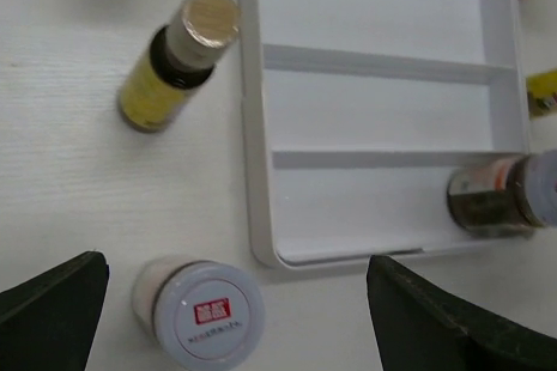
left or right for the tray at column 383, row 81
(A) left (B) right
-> B
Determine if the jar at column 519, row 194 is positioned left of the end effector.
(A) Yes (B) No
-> B
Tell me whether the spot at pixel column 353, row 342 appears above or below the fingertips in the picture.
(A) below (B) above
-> A
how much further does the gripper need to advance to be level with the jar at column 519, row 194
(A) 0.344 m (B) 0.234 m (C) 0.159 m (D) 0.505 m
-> C
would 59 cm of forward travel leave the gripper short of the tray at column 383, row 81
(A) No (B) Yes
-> A
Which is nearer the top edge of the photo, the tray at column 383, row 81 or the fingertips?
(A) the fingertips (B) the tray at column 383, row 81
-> B
